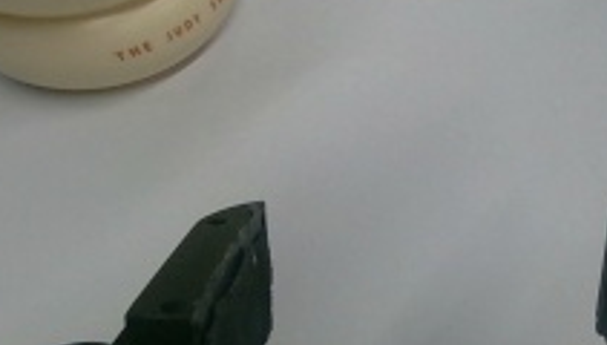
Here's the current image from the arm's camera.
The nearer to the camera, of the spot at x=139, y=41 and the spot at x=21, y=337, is the spot at x=21, y=337.
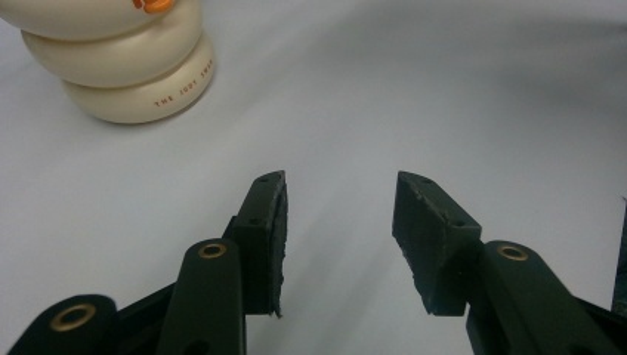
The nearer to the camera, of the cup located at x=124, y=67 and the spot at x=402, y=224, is the spot at x=402, y=224.
